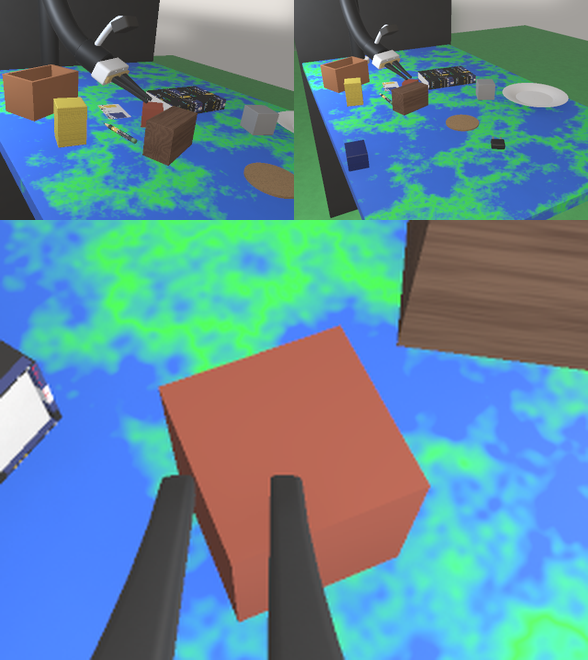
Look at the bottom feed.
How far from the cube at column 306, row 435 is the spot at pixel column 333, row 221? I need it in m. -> About 0.114 metres, straight-line.
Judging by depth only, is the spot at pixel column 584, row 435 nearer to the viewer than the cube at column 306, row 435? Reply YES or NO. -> NO
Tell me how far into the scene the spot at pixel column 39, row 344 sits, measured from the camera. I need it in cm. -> Looks like 22.7 centimetres.
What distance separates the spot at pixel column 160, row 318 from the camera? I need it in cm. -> Roughly 23.2 centimetres.
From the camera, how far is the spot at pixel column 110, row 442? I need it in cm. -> 21.2 centimetres or so.
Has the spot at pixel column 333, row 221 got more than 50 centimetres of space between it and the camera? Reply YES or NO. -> NO
